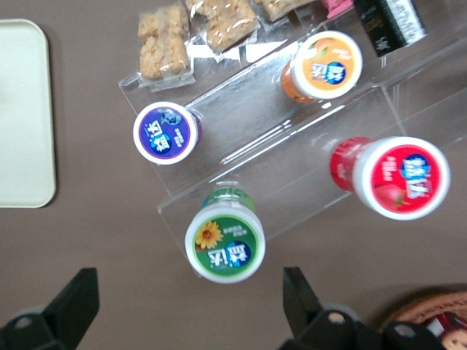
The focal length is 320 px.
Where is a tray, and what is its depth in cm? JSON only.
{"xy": [1, 163], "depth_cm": 46.6}
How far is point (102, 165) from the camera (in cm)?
45.8
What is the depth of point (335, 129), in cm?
28.5
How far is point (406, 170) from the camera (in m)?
0.203
